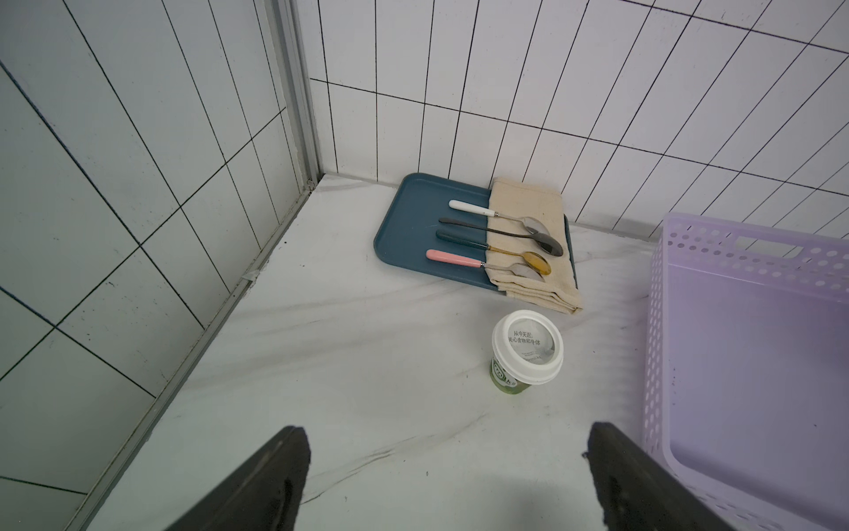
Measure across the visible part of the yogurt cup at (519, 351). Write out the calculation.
Real size: about 6.6 cm
Edge pixels: (493, 350), (562, 354)
Size in the image = sqrt((562 - 493)^2 + (354 - 350)^2) = 69 px
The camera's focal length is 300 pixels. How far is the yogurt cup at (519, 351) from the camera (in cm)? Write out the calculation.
Distance = focal length * real size / size in the image = 300 * 6.6 / 69 = 28.7 cm
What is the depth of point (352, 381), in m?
0.32
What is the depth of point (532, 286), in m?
0.39
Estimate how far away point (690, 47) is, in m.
0.39
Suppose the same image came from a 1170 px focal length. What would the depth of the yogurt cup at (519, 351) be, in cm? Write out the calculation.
Distance = focal length * real size / size in the image = 1170 * 6.6 / 69 = 111.9 cm
